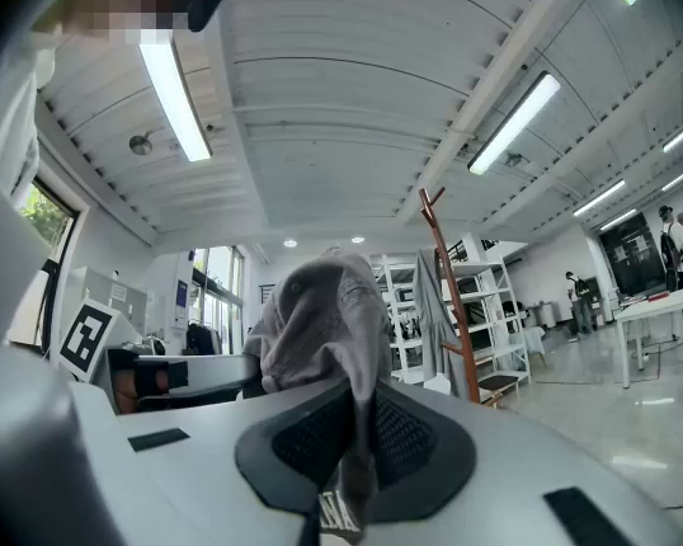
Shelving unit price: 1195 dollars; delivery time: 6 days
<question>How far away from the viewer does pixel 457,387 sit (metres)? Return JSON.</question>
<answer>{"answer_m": 0.54}</answer>
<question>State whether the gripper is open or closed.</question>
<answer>Closed on the fabric</answer>
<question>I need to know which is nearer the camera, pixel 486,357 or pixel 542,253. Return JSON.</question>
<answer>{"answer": "pixel 486,357"}</answer>
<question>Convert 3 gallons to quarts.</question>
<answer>3 gallons is equal to 12 quarts.</answer>
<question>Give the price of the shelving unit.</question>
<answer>1195 dollars</answer>
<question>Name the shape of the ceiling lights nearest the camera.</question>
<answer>Long, narrow rectangles</answer>
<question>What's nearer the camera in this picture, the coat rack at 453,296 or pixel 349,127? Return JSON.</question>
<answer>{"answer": "coat rack at 453,296"}</answer>
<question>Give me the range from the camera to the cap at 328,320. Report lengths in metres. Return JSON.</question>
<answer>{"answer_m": 0.12}</answer>
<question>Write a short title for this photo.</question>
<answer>Grey Fabric in a Bright Workshop</answer>
